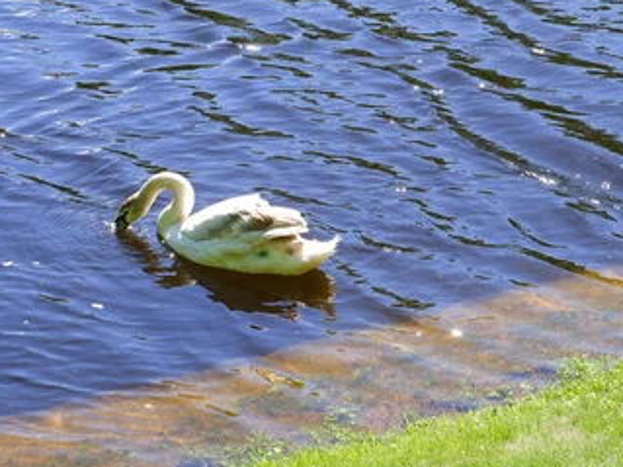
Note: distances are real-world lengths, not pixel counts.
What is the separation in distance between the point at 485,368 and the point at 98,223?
25.0ft

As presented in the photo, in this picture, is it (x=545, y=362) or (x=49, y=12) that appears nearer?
(x=545, y=362)

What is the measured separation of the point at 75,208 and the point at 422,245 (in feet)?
14.0

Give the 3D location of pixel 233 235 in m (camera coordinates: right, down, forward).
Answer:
(-0.76, 0.02, 34.03)

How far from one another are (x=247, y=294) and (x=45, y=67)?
914 cm

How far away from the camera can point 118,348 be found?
31.4m

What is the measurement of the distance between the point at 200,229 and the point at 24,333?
309 cm

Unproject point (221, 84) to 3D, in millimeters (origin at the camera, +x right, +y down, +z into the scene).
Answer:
(-1065, -1759, 41221)

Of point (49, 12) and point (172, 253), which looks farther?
point (49, 12)

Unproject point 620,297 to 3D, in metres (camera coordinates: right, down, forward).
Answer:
(2.81, 0.59, 31.69)

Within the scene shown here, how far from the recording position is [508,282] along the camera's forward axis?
32.7 metres

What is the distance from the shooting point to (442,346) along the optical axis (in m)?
30.5

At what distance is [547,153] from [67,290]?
6.42 metres

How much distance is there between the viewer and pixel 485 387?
28.7 m

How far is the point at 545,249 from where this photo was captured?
3396cm

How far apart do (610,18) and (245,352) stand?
520 inches

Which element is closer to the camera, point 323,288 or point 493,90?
point 323,288

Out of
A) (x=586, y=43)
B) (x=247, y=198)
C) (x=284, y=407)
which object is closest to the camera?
(x=284, y=407)

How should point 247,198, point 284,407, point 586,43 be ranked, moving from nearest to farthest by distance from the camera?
point 284,407, point 247,198, point 586,43

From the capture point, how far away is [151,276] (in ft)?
115

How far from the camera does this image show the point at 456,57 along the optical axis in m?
41.9

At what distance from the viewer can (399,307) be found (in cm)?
3221

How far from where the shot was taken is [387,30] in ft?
142
